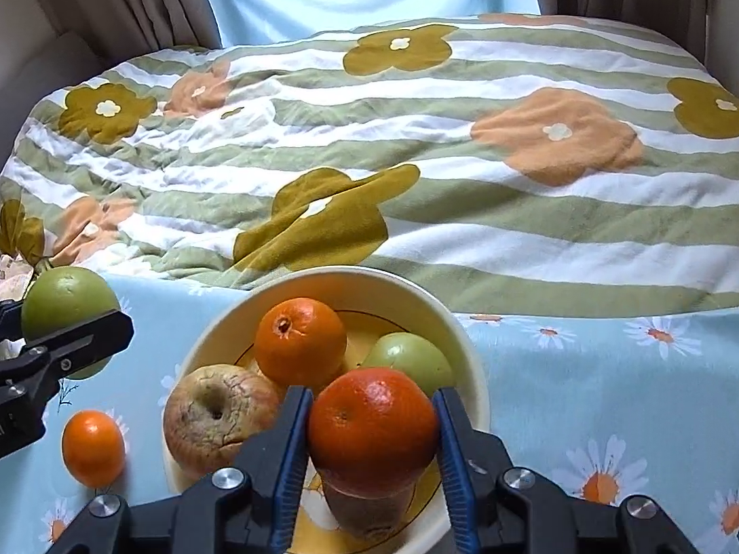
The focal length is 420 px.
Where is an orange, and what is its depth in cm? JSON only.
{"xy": [92, 446], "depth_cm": 23.5}
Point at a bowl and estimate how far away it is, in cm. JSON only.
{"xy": [465, 355], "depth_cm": 21.9}
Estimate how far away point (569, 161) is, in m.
0.552
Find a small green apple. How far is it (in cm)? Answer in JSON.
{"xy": [413, 357], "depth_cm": 20.6}
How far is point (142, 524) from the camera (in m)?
0.061
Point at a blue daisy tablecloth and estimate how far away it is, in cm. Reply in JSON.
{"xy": [672, 421], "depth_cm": 19.5}
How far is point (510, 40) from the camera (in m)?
0.776
